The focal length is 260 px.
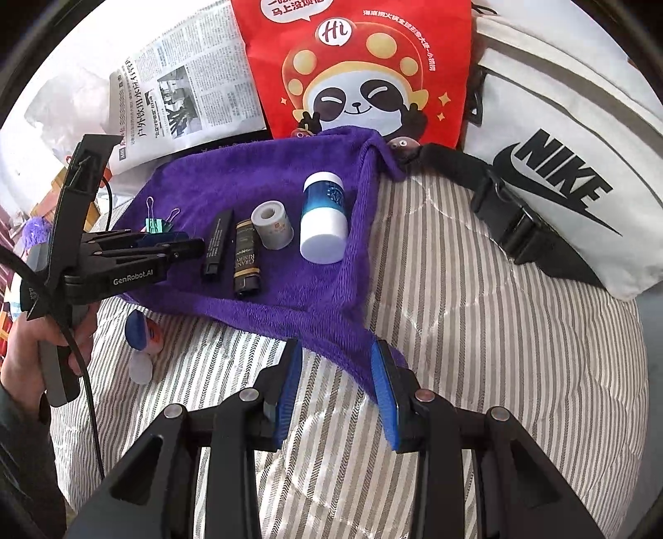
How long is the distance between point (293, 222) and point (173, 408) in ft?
0.620

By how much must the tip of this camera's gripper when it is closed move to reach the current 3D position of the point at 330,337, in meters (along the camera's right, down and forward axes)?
(-0.005, -0.006, 0.006)

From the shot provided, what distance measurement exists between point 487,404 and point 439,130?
0.845ft

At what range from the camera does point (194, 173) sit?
0.294 metres

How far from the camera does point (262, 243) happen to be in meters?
0.217

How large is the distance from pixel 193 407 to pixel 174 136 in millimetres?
353

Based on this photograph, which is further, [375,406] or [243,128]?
[243,128]

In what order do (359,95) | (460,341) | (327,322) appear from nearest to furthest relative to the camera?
(327,322)
(460,341)
(359,95)

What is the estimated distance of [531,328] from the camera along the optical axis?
149mm

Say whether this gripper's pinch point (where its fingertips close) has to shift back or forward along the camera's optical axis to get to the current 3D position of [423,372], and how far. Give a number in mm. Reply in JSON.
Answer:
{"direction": "forward", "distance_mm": 20}

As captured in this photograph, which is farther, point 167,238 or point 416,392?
point 167,238

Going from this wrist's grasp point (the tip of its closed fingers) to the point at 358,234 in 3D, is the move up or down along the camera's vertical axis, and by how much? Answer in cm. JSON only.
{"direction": "up", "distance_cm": 6.8}

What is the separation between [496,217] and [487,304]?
0.077 meters

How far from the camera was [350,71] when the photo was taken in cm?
18.5

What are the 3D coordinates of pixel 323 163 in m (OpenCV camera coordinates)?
(-0.015, -0.128, 0.257)

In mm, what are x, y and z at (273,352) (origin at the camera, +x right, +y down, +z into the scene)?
(-44, 49, 169)

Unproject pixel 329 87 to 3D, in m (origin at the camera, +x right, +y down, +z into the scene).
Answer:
(-0.007, -0.198, 0.205)

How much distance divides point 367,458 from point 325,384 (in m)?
0.056

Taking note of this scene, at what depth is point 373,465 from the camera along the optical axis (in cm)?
12.3

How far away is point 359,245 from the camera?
164 millimetres

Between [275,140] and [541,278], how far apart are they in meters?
0.307

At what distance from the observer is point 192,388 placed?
0.530ft

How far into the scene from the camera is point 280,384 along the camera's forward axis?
83 mm

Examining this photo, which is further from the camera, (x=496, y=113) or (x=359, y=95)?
(x=359, y=95)

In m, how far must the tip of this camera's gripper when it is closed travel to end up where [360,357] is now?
0.014

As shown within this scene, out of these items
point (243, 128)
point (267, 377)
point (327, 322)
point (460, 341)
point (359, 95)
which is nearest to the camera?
point (267, 377)

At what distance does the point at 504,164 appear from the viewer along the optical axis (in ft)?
0.619
